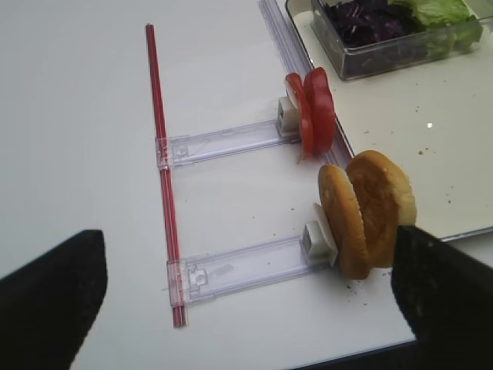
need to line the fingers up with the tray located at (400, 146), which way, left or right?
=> right
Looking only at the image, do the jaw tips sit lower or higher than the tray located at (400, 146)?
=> lower
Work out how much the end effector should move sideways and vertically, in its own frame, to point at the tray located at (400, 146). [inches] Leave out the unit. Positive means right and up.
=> [6.3, -2.0]
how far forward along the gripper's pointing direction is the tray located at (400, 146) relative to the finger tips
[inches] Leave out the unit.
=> 10.4
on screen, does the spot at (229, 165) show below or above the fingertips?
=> above
